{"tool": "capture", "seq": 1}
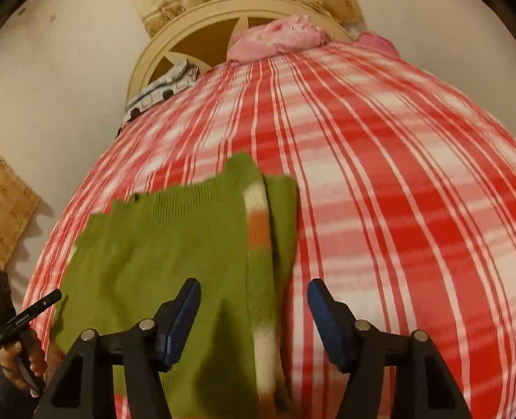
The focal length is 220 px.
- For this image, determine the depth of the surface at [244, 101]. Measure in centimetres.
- ~48.1 cm.
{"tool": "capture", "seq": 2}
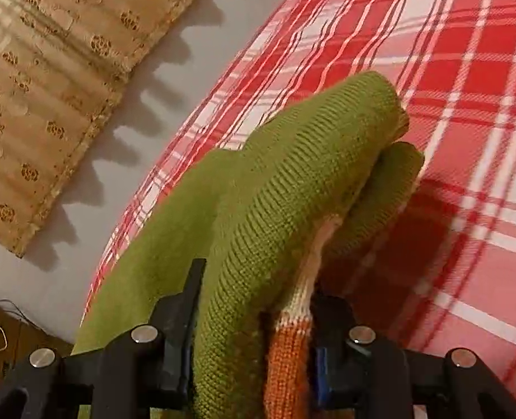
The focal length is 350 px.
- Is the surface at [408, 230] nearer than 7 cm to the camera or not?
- No.
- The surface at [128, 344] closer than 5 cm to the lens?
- No.
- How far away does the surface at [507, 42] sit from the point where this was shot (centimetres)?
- ~15.6 cm.
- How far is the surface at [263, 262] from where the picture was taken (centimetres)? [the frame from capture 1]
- ~15.8 cm.
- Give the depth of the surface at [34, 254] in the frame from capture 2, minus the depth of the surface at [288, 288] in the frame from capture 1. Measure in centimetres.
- 107.3 cm.
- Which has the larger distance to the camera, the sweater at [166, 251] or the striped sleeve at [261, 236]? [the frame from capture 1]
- The sweater.
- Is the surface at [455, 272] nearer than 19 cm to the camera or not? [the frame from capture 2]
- Yes.
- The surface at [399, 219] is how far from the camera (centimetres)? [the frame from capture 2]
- ~17.4 cm.
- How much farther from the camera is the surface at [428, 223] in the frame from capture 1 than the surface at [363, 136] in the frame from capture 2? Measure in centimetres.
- 5.4 cm.
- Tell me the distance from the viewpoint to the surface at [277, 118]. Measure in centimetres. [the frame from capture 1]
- ~35.3 cm.
